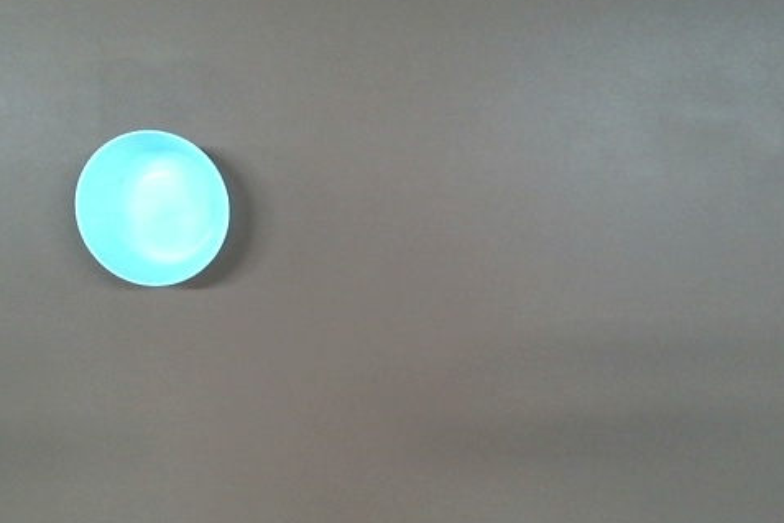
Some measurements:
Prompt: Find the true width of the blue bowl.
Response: around 4.7 inches

